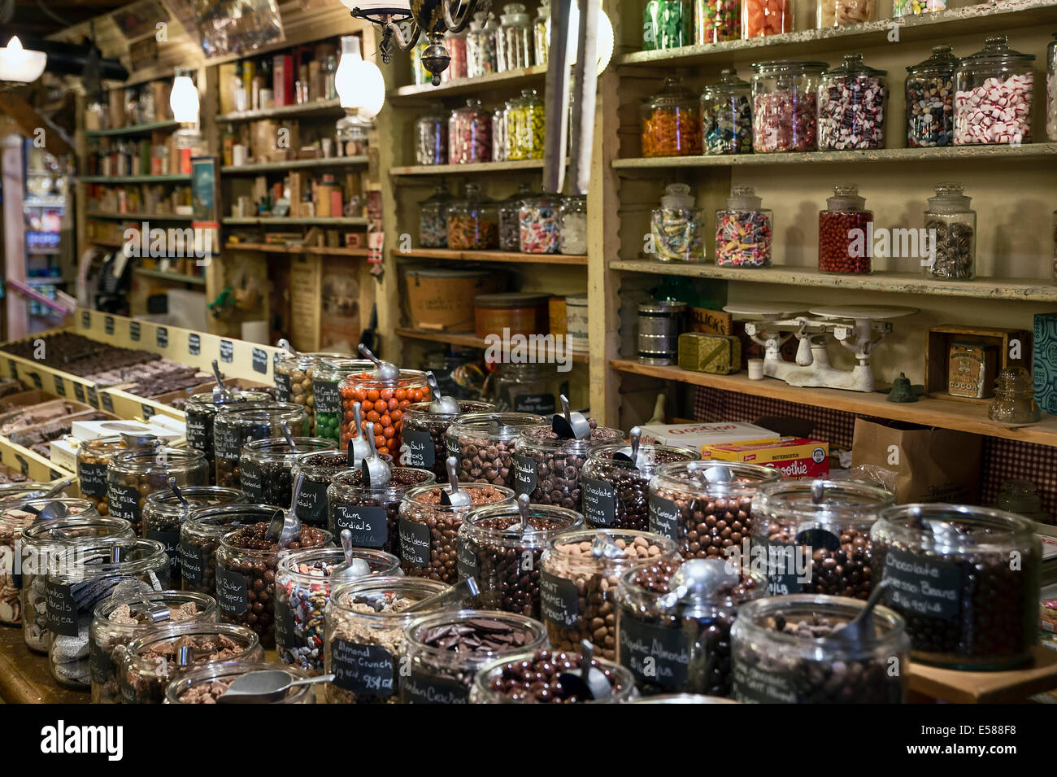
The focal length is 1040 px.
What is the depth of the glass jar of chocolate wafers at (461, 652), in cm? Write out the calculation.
Opposite edges: (401, 647), (548, 647)
Real size ~ 17.2 cm
Size in pixels = 548 - 401 = 147 px
Distance = focal length * real size / size in pixels = 1040 * 17.2 / 147 = 121.7 cm
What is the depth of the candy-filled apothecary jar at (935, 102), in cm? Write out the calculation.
Opposite edges: (934, 47), (927, 147)
Real size ~ 26.7 cm
Size in pixels = sqrt((934 - 927)**2 + (147 - 47)**2) = 100 px
Distance = focal length * real size / size in pixels = 1040 * 26.7 / 100 = 277.7 cm
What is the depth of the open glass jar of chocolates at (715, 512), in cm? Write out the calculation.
Opposite edges: (651, 478), (781, 478)
Real size ~ 18.5 cm
Size in pixels = 781 - 651 = 130 px
Distance = focal length * real size / size in pixels = 1040 * 18.5 / 130 = 148.0 cm
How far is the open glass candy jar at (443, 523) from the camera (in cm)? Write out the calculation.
Opposite edges: (400, 503), (514, 502)
Real size ~ 18.2 cm
Size in pixels = sqrt((514 - 400)**2 + (503 - 502)**2) = 114 px
Distance = focal length * real size / size in pixels = 1040 * 18.2 / 114 = 166.0 cm
